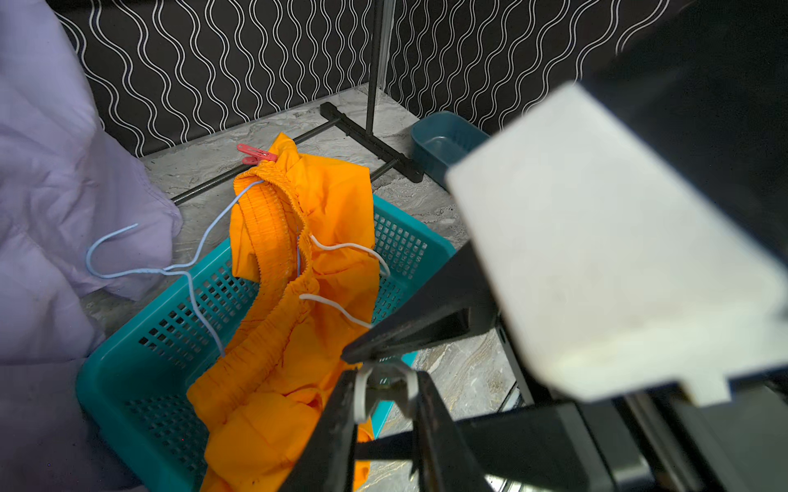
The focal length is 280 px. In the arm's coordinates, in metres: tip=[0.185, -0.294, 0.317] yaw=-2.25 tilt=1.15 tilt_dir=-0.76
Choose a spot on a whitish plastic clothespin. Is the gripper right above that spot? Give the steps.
Whitish plastic clothespin: at (360, 394)
Spot straight below the gripper: (389, 389)
Gap right in the image ≈ -0.010 m
Gap up in the image ≈ -0.003 m
Image right, in the arm's axes = (cos(yaw), sin(yaw)) = (cos(-2.25), sin(-2.25)) = (-0.628, -0.778)
Image up, in the arm's axes = (-sin(yaw), cos(yaw)) = (0.778, -0.628)
Move = gap right · image right + gap up · image up = -0.010 · (-0.628, -0.778) + (-0.003) · (0.778, -0.628) = (0.004, 0.010) m
New position = tip + move = (0.185, -0.294) + (0.004, 0.010) = (0.189, -0.284) m
Length of the move = √(0.004² + 0.010²) = 0.011 m
Lined up (within 0.02 m)? 0.011 < 0.02, so yes
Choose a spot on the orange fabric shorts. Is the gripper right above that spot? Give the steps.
Orange fabric shorts: at (333, 203)
Spot straight below the gripper: (389, 389)
Gap right in the image ≈ -0.046 m
Gap up in the image ≈ 0.255 m
Image right, in the arm's axes = (cos(yaw), sin(yaw)) = (cos(-2.25), sin(-2.25)) = (-0.628, -0.778)
Image up, in the arm's axes = (-sin(yaw), cos(yaw)) = (0.778, -0.628)
Move = gap right · image right + gap up · image up = -0.046 · (-0.628, -0.778) + 0.255 · (0.778, -0.628) = (0.227, -0.124) m
New position = tip + move = (0.185, -0.294) + (0.227, -0.124) = (0.412, -0.418) m
Length of the move = √(0.227² + (-0.124)²) = 0.259 m
Lined up (within 0.02 m)? 0.259 ≥ 0.02, so no
